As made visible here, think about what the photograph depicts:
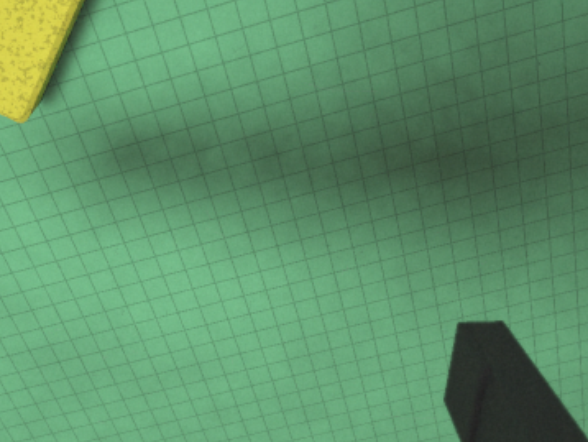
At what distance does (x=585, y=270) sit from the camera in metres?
0.304

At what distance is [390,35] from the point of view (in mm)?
241

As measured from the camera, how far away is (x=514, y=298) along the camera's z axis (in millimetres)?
307

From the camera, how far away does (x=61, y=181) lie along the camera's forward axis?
0.251 meters

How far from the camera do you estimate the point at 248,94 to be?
24.4 centimetres

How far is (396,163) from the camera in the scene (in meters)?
0.267

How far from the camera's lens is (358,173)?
0.875 feet

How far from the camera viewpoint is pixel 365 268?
290 mm
